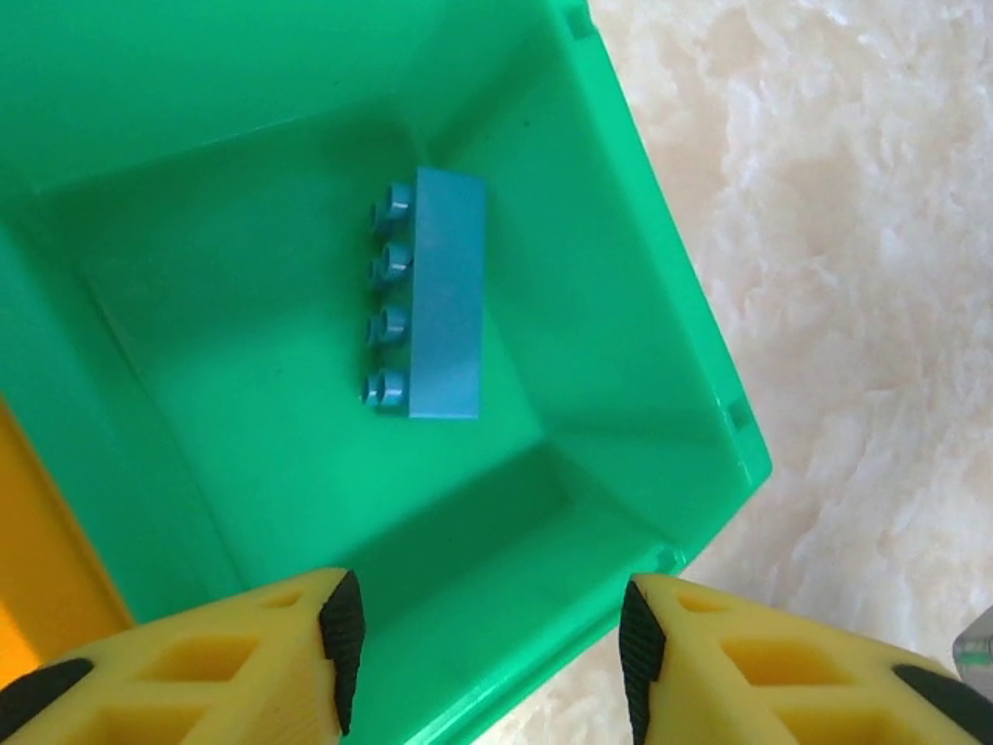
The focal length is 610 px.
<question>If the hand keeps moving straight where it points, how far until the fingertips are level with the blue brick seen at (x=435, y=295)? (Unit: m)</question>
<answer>about 0.078 metres</answer>
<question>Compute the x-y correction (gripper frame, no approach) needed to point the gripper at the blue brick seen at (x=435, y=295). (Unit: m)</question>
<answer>0.014 metres to the left, then 0.023 metres up</answer>
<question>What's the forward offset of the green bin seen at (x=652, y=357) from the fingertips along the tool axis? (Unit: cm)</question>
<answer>about 6.3 centimetres</answer>
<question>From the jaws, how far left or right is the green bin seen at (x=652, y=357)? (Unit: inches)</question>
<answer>1.5 inches to the right</answer>
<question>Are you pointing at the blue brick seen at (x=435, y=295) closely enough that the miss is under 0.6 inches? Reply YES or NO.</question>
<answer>NO</answer>
